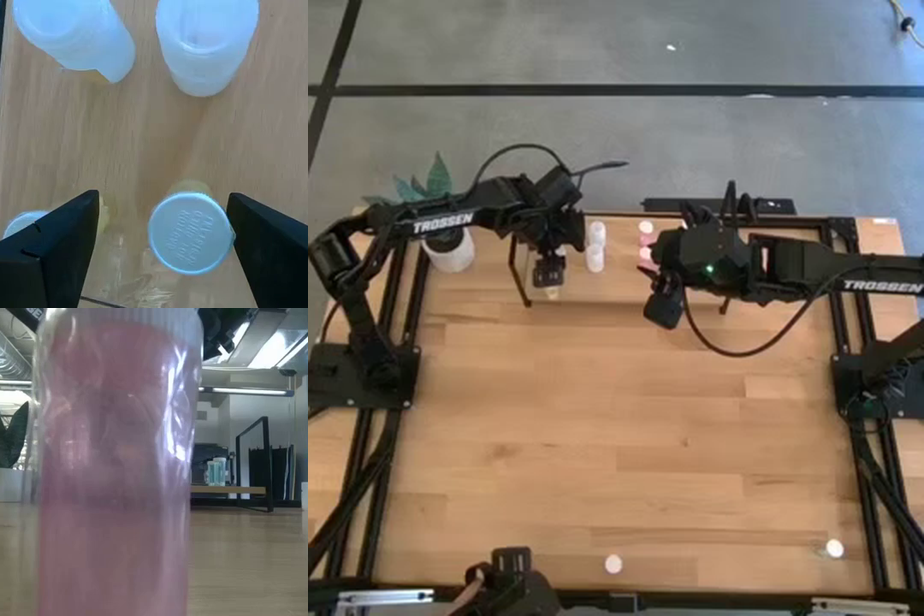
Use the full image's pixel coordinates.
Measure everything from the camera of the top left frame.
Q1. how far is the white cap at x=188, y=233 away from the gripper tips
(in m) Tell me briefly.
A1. The distance separating the white cap at x=188, y=233 from the fingertips is 0.022 m.

